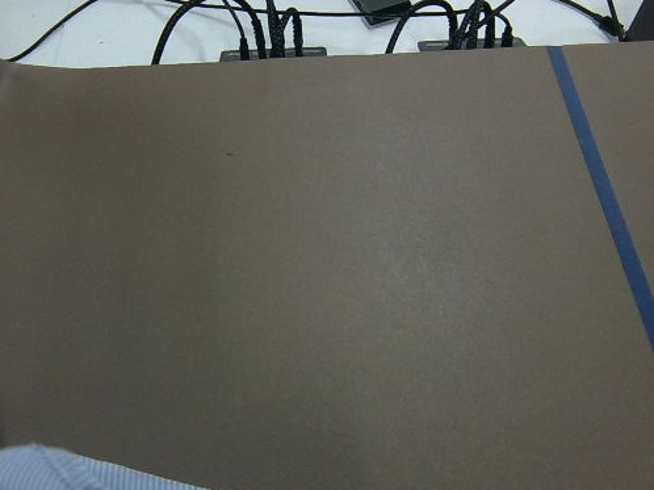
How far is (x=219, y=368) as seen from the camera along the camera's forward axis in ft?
0.955

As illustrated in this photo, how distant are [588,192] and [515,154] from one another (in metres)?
0.047

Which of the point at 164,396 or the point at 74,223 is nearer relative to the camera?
the point at 164,396

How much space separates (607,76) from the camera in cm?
39.7

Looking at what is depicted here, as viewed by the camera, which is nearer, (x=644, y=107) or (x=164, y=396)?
(x=164, y=396)

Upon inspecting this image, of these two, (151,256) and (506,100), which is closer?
(151,256)

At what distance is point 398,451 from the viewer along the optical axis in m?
0.272

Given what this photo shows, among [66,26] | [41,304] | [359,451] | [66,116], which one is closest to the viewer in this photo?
[359,451]

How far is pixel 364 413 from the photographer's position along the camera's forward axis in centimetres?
28.1

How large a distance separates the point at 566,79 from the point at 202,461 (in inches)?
12.57

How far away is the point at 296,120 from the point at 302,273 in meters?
0.109

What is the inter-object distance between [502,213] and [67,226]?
0.792 ft

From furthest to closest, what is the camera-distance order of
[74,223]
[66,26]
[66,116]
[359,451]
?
[66,26] → [66,116] → [74,223] → [359,451]

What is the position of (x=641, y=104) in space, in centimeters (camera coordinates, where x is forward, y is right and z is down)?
(38.4, 19.8, -8.8)

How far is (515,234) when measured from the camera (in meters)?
0.333

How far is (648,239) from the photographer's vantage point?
1.088 ft

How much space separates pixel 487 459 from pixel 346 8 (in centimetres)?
46.4

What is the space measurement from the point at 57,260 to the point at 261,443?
0.488 ft

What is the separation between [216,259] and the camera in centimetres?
32.3

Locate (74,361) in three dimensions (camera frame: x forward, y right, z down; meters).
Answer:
(0.292, -0.122, 0.057)

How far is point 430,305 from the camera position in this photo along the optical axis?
0.311 m

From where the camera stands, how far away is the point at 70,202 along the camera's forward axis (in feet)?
1.122

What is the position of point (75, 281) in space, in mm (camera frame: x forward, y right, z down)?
(316, -132, 19)
